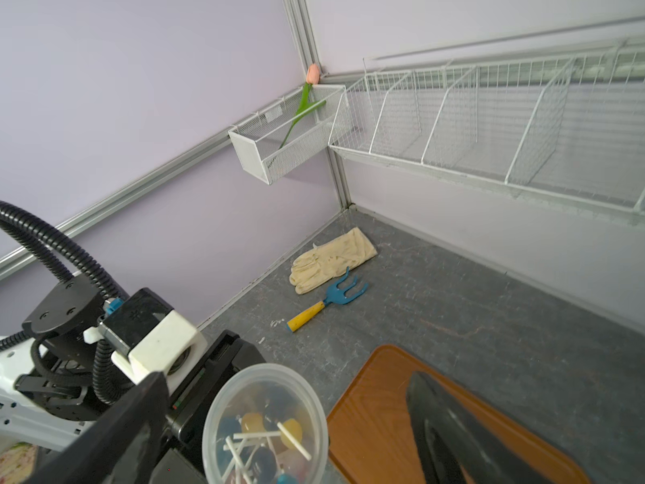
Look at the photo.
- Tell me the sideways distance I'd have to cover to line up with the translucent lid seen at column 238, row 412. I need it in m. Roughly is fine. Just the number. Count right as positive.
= -0.02
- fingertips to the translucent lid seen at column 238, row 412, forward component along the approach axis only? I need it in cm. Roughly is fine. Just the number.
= 2
